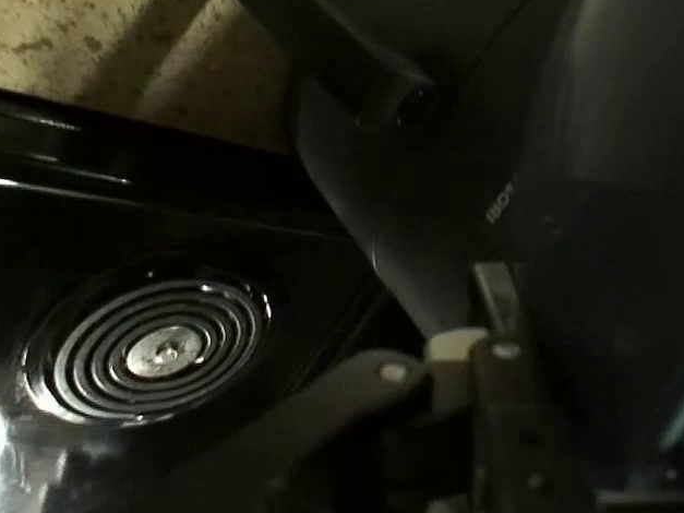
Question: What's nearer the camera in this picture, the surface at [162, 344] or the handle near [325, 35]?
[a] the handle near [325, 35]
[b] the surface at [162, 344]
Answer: a

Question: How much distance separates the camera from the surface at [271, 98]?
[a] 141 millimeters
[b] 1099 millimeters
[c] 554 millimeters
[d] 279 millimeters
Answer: c

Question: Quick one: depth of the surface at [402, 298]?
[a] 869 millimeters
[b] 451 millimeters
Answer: b

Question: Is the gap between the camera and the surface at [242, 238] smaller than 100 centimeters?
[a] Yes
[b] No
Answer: a

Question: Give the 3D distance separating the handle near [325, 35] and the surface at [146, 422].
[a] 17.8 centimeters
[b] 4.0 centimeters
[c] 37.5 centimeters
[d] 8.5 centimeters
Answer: c

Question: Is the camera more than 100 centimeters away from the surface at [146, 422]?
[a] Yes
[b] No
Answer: b

